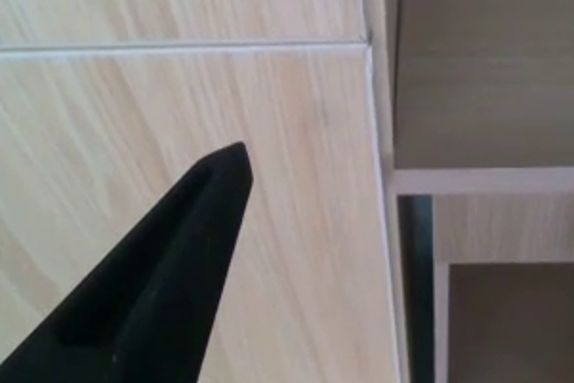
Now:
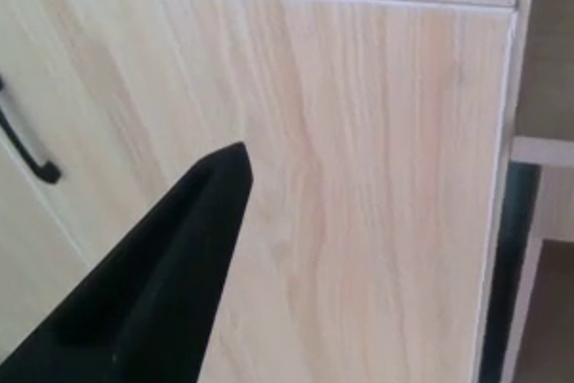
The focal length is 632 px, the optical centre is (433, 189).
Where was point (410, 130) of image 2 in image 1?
[285, 176]
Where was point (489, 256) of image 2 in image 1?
[395, 289]
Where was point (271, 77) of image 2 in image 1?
[122, 137]
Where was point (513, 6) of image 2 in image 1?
[367, 41]
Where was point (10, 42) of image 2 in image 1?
out of view
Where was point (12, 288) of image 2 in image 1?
out of view
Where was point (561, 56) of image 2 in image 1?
[439, 77]
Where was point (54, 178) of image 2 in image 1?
out of view
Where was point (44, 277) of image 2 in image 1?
out of view
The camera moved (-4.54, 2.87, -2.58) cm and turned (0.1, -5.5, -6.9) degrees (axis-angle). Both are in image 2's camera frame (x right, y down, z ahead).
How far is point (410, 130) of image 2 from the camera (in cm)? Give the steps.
In image 1: (285, 176)
Lens distortion: small
Without the rotation = (285, 176) rotated by (-0.1, 5.5, 6.9) degrees = (350, 164)
Disparity in x = 350 - 410 = -60 px
Pixels from centre = 350 - 433 = -83 px
Depth = (focal length * move right - pixels from centre * move ahead) / disparity = (632 * (-4.54) - (-83) * (-2.58)) / (-60) = (-2869.28 - 214.14) / (-60) = -3083.42 / (-60) = 51.4 cm
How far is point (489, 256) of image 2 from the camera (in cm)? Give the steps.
In image 1: (395, 289)
Lens distortion: small
Without the rotation = (395, 289) rotated by (-0.1, 5.5, 6.9) degrees = (444, 288)
Disparity in x = 444 - 489 = -45 px
Pixels from centre = 444 - 433 = 11 px
Depth = (focal length * move right - pixels from centre * move ahead) / disparity = (632 * (-4.54) - 11 * (-2.58)) / (-45) = (-2869.28 - (-28.38)) / (-45) = -2840.9 / (-45) = 63.1 cm
